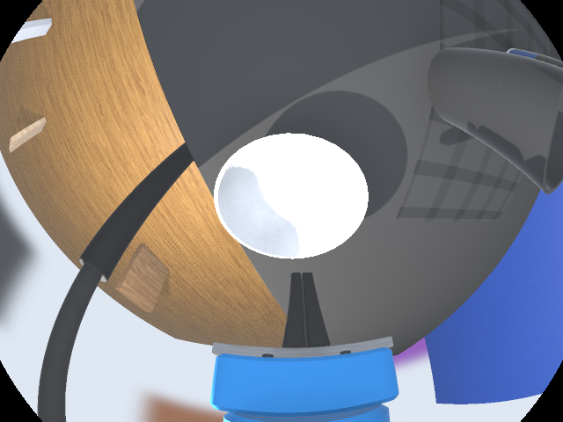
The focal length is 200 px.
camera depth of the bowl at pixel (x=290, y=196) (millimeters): 166
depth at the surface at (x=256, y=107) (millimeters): 124
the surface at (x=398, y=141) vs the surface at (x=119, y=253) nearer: surface at (x=398, y=141)
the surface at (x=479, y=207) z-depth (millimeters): 164
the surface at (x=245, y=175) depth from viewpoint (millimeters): 150
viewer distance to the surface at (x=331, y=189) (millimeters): 159
